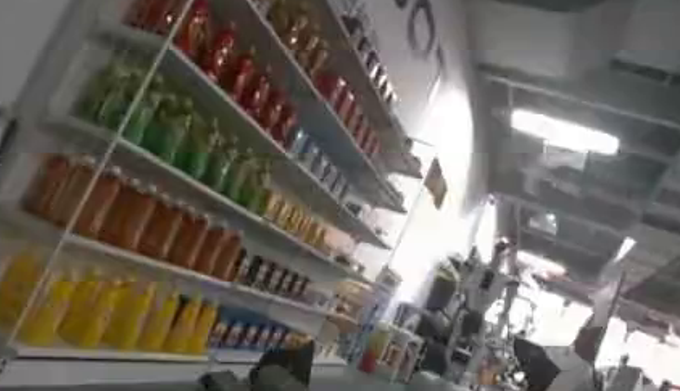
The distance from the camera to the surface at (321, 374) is 4.5 m.
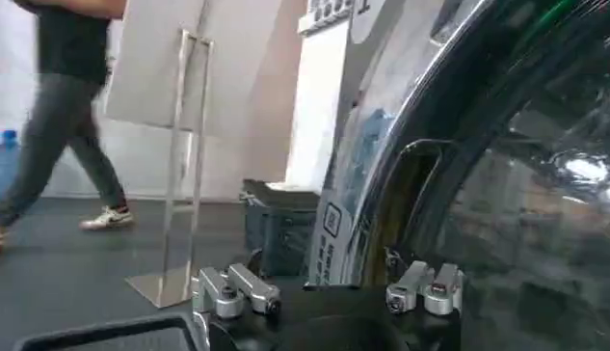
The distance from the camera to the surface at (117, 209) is 2.2 m.
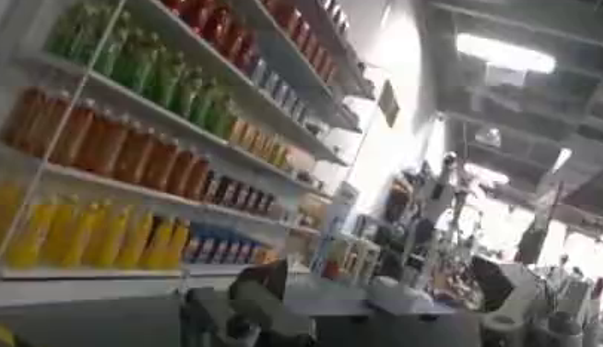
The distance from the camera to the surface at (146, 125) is 2.1 m.
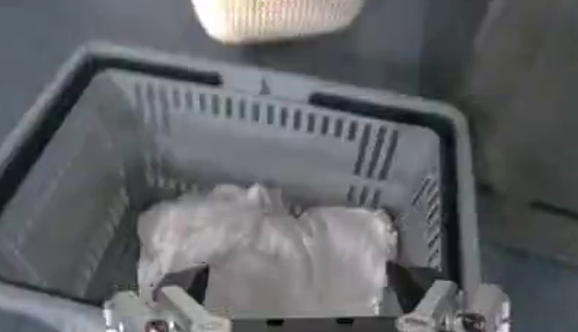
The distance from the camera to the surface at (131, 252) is 0.6 m.
